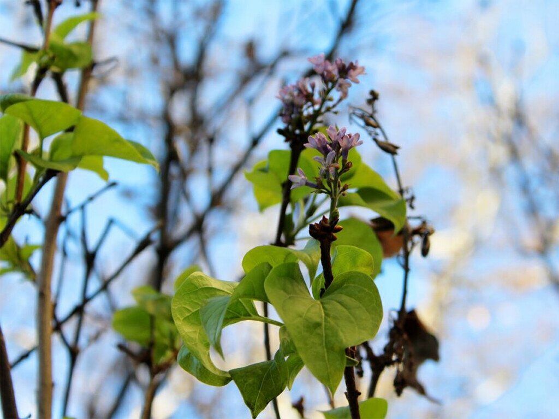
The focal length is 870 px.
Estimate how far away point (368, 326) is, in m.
0.354
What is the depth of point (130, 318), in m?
0.607
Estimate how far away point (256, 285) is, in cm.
37.8
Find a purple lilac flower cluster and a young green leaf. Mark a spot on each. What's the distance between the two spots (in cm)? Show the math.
Purple lilac flower cluster: pixel (308, 89), depth ≈ 49.8 cm
Young green leaf: pixel (326, 318), depth ≈ 35.6 cm
Offset in the image plane ≈ 11.3 cm
Depth offset = 49.8 − 35.6 = 14.2 cm
Distance = √(offset in the image plane² + depth offset²) = √(11.3² + 14.2²) = 18.1 cm
